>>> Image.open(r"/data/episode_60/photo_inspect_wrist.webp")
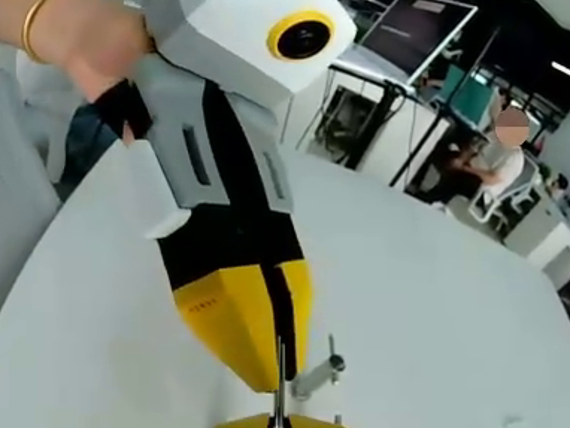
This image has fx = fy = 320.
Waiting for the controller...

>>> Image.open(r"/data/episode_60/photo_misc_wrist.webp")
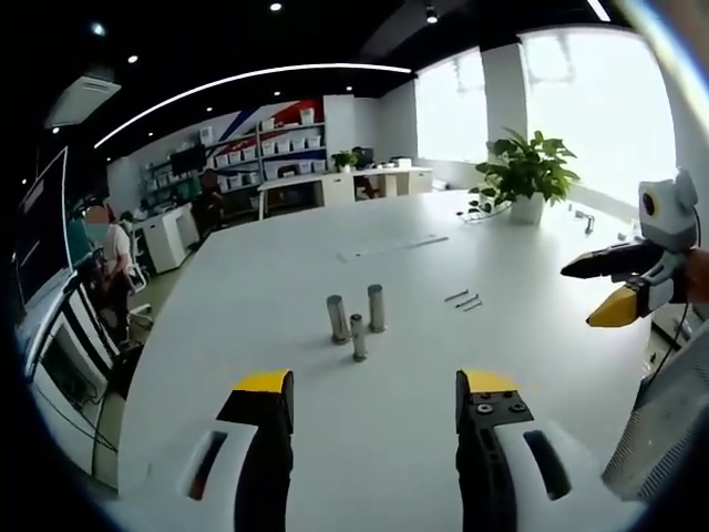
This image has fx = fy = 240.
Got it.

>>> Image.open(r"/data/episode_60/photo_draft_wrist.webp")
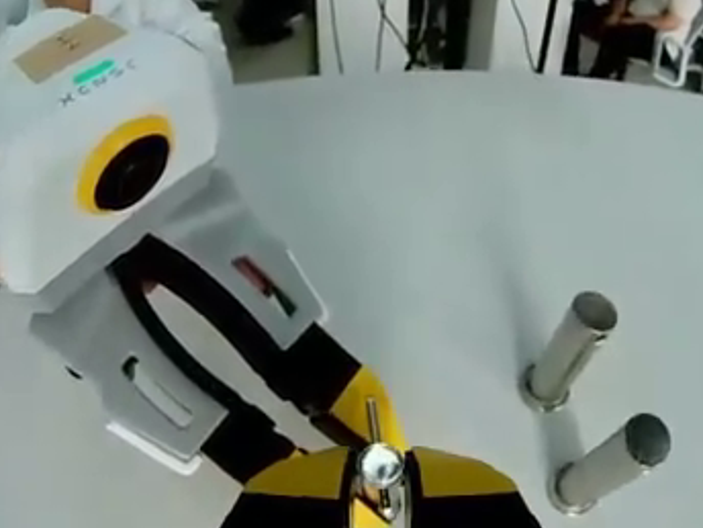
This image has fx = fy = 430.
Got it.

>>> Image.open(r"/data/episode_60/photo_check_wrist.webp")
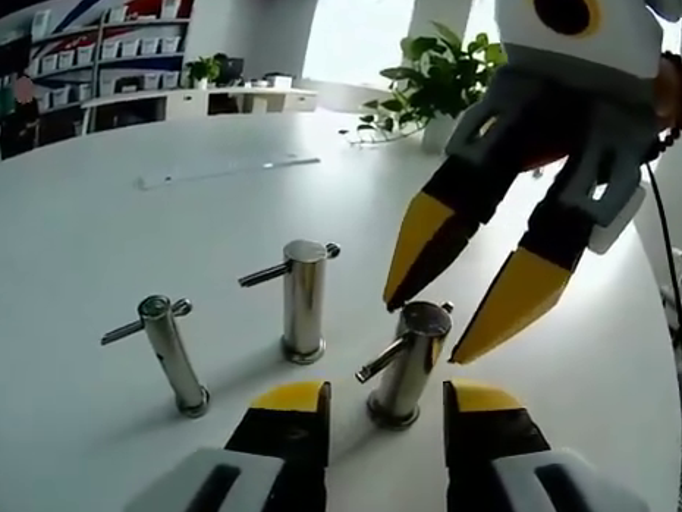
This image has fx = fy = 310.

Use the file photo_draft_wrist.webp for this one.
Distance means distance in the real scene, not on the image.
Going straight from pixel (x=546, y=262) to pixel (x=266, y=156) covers 223 mm.
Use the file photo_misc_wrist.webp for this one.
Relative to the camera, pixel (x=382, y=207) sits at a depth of 963 mm.
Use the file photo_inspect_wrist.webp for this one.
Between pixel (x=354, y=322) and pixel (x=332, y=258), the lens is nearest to pixel (x=354, y=322).
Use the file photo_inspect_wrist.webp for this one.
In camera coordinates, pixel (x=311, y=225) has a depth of 401 mm.
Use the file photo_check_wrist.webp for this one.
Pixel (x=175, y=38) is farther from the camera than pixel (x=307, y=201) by 3158 mm.
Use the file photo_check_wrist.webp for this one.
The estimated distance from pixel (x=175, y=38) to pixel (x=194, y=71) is 2085 mm.
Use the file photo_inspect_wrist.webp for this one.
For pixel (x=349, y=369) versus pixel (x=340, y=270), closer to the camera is pixel (x=349, y=369).
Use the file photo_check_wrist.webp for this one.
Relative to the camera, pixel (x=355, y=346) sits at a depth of 180 mm.
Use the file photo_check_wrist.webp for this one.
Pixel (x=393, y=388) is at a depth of 124 mm.
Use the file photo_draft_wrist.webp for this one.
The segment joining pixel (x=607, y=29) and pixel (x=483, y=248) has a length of 2146 mm.
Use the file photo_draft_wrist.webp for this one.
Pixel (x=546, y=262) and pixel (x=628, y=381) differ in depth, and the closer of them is pixel (x=628, y=381).
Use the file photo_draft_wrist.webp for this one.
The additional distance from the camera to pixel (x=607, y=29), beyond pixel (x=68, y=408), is 1449 mm.
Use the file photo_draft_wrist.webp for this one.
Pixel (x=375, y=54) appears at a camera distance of 1808 mm.
